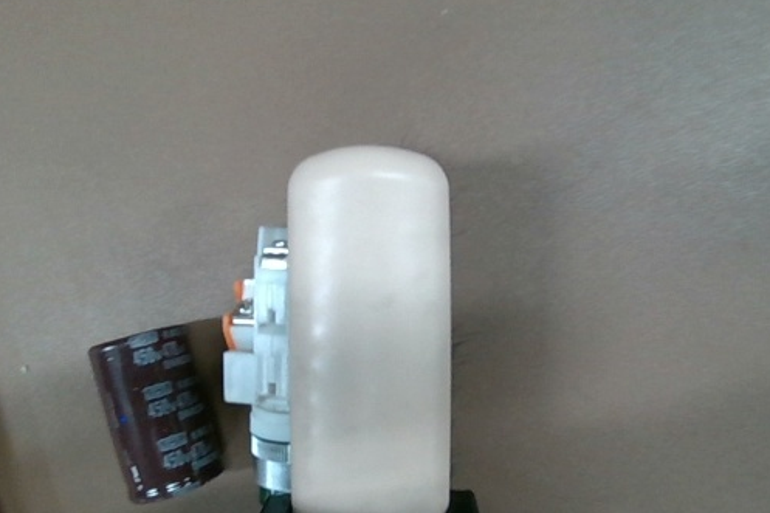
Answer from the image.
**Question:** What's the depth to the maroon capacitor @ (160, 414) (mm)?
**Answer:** 179 millimetres.

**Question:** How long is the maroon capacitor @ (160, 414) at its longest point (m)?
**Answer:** 0.050 metres.

